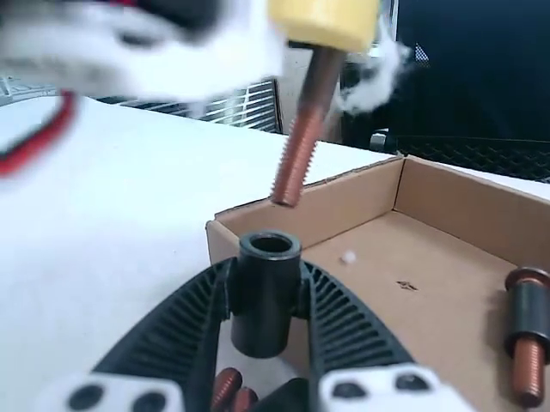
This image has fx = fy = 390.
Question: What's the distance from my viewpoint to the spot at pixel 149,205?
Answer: 289 millimetres

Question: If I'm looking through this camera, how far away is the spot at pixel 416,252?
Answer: 219 millimetres

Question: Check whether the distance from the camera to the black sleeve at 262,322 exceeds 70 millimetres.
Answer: yes

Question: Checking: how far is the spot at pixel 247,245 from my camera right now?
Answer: 114 millimetres

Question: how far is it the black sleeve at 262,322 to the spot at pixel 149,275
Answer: 119 millimetres

